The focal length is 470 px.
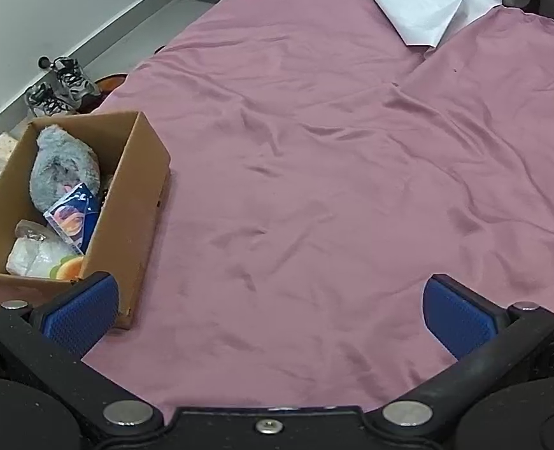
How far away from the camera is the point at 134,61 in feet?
4.965

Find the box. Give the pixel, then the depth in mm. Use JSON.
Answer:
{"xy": [135, 201], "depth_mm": 434}

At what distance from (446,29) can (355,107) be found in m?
0.185

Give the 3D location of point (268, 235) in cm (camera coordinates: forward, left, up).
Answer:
(45.1, 0.8, -1.0)

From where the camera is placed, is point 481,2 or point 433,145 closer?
point 433,145

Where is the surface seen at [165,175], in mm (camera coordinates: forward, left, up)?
(495, 119, 52)

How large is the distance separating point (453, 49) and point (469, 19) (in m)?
0.077

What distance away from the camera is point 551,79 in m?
0.497

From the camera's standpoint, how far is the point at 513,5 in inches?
25.37

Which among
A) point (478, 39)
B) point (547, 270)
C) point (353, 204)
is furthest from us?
point (478, 39)

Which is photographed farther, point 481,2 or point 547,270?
point 481,2

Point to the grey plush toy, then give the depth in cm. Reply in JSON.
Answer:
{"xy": [62, 165], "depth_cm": 45.8}

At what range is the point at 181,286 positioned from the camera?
437 mm

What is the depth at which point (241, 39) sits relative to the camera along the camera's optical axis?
2.142 feet

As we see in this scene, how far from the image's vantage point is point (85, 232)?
0.437m

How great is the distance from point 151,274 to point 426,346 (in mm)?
262

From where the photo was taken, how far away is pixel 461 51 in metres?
0.550

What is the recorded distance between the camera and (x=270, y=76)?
0.592 meters

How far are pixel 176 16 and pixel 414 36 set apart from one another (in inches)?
52.93
